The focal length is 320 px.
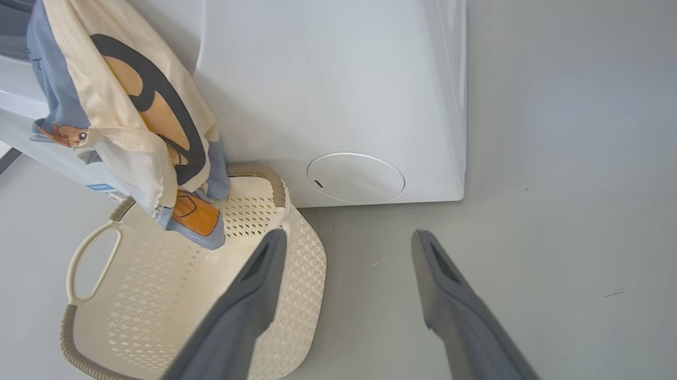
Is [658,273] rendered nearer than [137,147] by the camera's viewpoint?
No

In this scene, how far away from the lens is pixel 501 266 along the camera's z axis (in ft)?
1.050

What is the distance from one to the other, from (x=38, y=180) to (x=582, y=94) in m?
1.452

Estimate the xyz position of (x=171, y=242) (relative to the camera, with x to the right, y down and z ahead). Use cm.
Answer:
(-25.1, 8.0, 47.1)

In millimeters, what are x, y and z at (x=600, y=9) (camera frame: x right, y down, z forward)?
(362, -250, 412)

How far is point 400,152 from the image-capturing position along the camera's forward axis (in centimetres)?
28.8

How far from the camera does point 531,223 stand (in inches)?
12.93

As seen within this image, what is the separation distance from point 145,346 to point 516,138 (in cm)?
54.3

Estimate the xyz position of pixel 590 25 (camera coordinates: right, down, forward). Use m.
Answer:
(0.342, -0.224, 0.407)

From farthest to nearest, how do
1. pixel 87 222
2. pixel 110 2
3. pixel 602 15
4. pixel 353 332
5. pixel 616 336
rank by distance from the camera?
pixel 87 222 > pixel 602 15 > pixel 353 332 > pixel 616 336 > pixel 110 2

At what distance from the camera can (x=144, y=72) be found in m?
0.223

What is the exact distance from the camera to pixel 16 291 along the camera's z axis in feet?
2.363

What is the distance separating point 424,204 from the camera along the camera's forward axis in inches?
15.29

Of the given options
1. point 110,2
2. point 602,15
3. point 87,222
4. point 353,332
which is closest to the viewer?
point 110,2

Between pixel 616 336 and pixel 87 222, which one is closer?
pixel 616 336

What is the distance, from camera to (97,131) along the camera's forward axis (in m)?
0.234

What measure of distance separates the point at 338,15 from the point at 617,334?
13.19 inches

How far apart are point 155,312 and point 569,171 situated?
1.827ft

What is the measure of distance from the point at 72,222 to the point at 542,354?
0.976 metres

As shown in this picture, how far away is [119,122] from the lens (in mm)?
227

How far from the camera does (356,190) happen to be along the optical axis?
36.5 cm

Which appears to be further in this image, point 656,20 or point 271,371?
point 656,20

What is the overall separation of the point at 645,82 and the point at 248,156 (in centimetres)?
45.9
